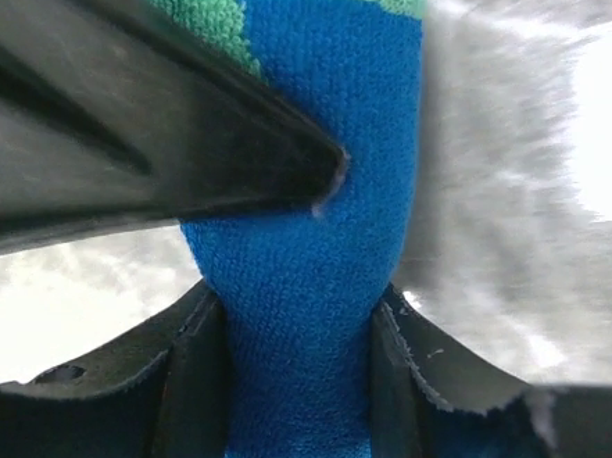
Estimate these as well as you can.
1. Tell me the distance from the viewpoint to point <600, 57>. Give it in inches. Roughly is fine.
Approximately 5 in
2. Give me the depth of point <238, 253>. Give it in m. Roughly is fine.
Approximately 0.11 m
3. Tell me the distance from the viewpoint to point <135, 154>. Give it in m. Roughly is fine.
Approximately 0.09 m
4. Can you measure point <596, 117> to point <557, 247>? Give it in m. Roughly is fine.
Approximately 0.03 m
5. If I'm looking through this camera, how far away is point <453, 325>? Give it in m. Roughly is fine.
Approximately 0.16 m
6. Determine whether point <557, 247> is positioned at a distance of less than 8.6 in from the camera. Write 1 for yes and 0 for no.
1
